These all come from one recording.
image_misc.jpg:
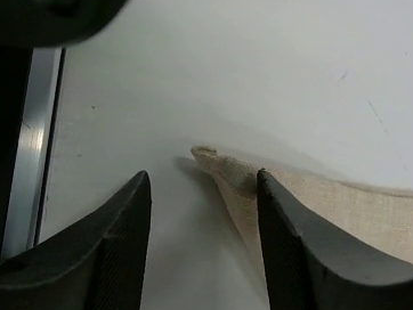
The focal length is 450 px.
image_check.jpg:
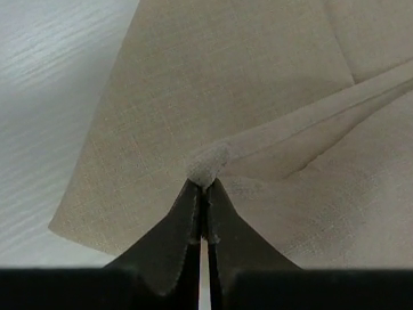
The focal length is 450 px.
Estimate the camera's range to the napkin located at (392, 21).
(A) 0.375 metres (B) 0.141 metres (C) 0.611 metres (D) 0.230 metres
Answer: D
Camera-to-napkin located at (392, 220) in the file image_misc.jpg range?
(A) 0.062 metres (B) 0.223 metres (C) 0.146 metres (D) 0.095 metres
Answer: B
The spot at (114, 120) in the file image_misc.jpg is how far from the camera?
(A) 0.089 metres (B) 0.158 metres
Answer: B
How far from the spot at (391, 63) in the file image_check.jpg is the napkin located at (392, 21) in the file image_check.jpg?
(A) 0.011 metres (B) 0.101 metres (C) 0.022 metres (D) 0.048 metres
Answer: C
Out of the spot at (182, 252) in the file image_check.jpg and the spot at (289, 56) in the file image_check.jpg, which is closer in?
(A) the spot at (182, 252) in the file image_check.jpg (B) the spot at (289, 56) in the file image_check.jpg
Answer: A
